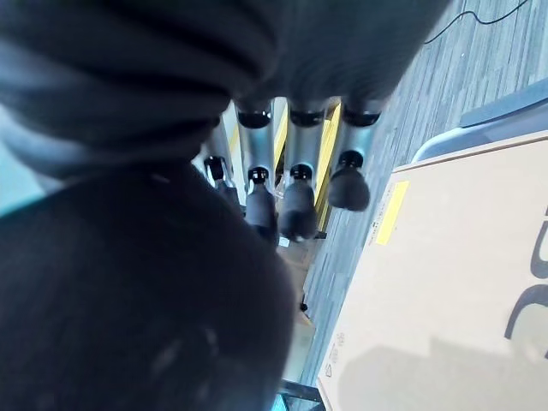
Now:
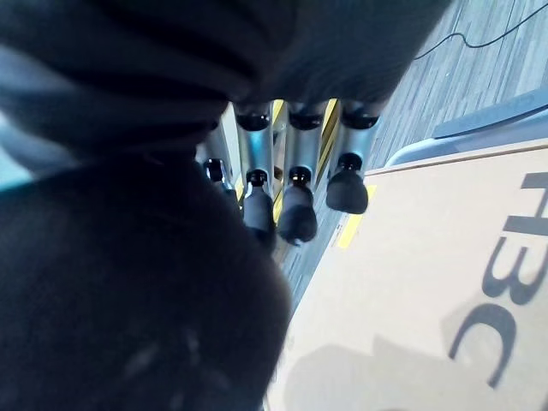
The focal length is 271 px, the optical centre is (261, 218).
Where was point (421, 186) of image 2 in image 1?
[456, 177]
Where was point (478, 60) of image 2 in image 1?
[493, 36]
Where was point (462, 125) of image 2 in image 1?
[490, 111]
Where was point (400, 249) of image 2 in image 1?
[442, 242]
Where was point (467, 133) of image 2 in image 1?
[496, 119]
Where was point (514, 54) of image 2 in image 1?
[530, 26]
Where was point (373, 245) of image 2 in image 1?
[413, 239]
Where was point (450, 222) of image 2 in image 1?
[491, 210]
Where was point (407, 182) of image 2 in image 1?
[440, 174]
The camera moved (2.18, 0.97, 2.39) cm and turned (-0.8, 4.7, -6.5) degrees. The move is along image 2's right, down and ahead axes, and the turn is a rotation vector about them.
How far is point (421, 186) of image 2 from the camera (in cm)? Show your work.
Match in image 1: (456, 177)
Lens distortion: small
Without the rotation = (456, 177) rotated by (0.8, -4.7, 6.5) degrees = (428, 195)
Disparity in y = 195 - 186 = 9 px, too small to triangulate
Estimated depth ≈ 35.2 cm
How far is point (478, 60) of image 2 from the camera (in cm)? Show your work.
Match in image 1: (493, 36)
Lens distortion: small
Without the rotation = (493, 36) rotated by (0.8, -4.7, 6.5) degrees = (476, 67)
Disparity in y = 67 - 60 = 7 px, too small to triangulate
Estimated depth ≈ 104.7 cm
